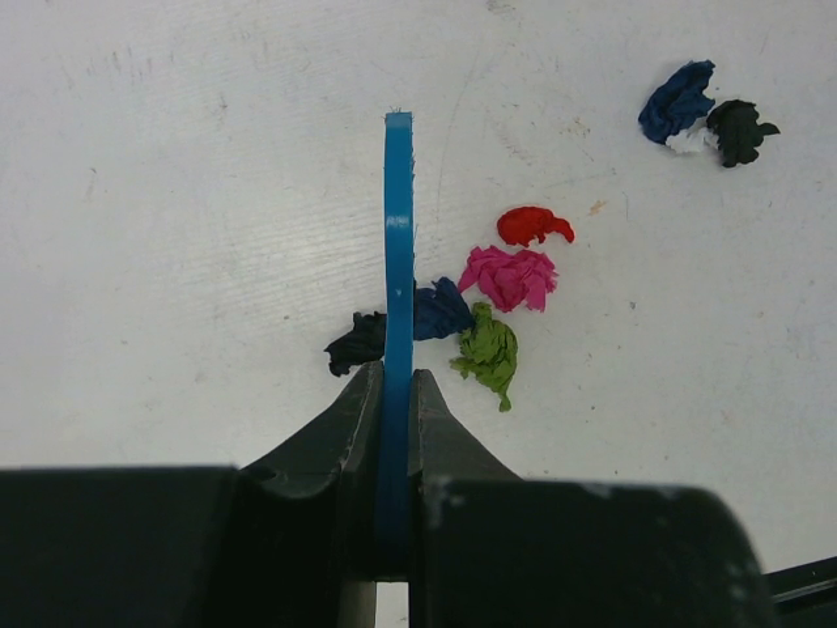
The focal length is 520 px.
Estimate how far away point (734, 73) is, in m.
0.350
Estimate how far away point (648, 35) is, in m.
0.346
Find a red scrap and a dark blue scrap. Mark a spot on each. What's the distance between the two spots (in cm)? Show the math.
Red scrap: pixel (521, 223), depth ≈ 33.9 cm
Dark blue scrap: pixel (678, 101), depth ≈ 32.9 cm
Gap in the image plane ≈ 12.7 cm
Depth gap = 33.9 - 32.9 = 1.0 cm
Total distance = √(gap in the image plane² + depth gap²) = √(12.7² + 1.0²) = 12.7 cm
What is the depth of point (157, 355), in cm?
34.8
